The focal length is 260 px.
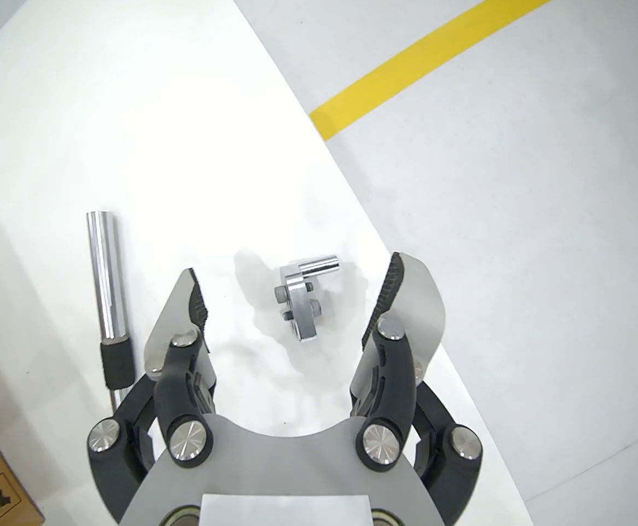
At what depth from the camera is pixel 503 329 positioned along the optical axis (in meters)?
0.806

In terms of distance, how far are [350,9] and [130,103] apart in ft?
3.126

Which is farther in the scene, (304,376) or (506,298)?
(506,298)

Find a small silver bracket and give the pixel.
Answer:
(300, 301)

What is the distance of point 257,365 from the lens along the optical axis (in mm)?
169

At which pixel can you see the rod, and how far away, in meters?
[103,278], 0.159 meters

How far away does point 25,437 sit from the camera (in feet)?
0.615

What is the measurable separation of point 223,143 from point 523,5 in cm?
120.5

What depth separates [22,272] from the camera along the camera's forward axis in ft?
0.586

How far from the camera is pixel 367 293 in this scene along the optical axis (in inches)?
6.40

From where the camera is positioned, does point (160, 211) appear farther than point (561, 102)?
No

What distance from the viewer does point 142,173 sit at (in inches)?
6.58

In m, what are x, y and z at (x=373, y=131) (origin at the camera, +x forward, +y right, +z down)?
(0.796, 0.155, -0.394)

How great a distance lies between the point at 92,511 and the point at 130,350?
0.164 m

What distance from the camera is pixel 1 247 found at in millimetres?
178

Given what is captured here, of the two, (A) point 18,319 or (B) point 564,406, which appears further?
(B) point 564,406

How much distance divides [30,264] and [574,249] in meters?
1.163

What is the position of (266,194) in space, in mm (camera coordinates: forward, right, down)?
(162, -35, -43)

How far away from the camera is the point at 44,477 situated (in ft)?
0.618
